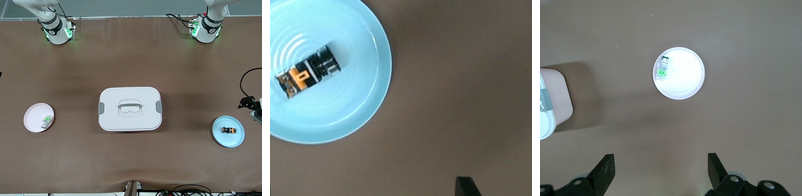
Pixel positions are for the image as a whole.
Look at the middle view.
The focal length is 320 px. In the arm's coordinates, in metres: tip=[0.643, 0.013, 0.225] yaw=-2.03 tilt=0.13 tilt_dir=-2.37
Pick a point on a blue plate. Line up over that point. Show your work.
Blue plate: pixel (357, 112)
Going straight down, the gripper lands at: (353, 103)
Offset right in the picture ≈ 0.005 m
Offset up in the picture ≈ -0.012 m
Picture right, in the arm's axes = (cos(yaw), sin(yaw)) = (cos(-2.03), sin(-2.03)) = (-0.443, -0.896)
Picture up, in the arm's axes = (-sin(yaw), cos(yaw)) = (0.896, -0.443)
Move = offset right · picture right + offset up · picture up = 0.005 · (-0.443, -0.896) + (-0.012) · (0.896, -0.443) = (-0.013, 0.001) m
Target = tip + move = (0.643, 0.013) + (-0.013, 0.001) = (0.630, 0.014) m
Distance to move = √((-0.013)² + 0.001²) = 0.013 m
Lined up before the move (within 0.02 m)? 0.013 < 0.02, so yes
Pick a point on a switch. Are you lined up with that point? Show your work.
Switch: pixel (308, 73)
Going straight down, the gripper lands at: (353, 103)
Offset right in the picture ≈ -0.048 m
Offset up in the picture ≈ 0.042 m
Picture right, in the arm's axes = (cos(yaw), sin(yaw)) = (cos(-2.03), sin(-2.03)) = (-0.443, -0.896)
Picture up, in the arm's axes = (-sin(yaw), cos(yaw)) = (0.896, -0.443)
Move = offset right · picture right + offset up · picture up = -0.048 · (-0.443, -0.896) + 0.042 · (0.896, -0.443) = (0.059, 0.024) m
Target = tip + move = (0.643, 0.013) + (0.059, 0.024) = (0.702, 0.037) m
Distance to move = √(0.059² + 0.024²) = 0.064 m
Lined up (within 0.02 m)? 0.064 ≥ 0.02, so no
